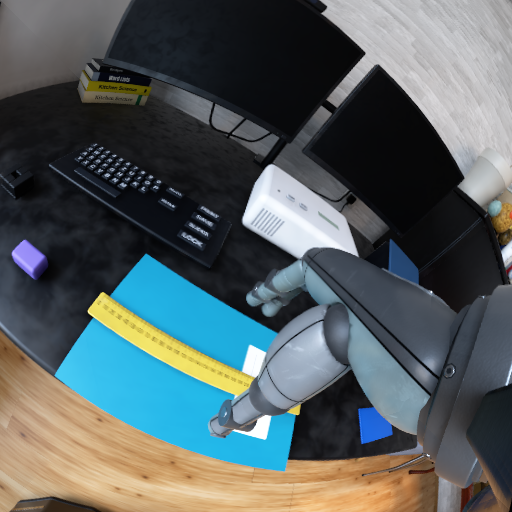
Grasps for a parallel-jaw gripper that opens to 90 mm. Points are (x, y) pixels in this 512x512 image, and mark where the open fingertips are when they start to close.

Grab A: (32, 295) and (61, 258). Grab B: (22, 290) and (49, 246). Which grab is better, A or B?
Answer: B

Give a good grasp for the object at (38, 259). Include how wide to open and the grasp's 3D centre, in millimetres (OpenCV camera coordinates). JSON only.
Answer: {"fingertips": [[18, 277], [42, 249]], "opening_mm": 52, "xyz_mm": [-282, 9, 182]}

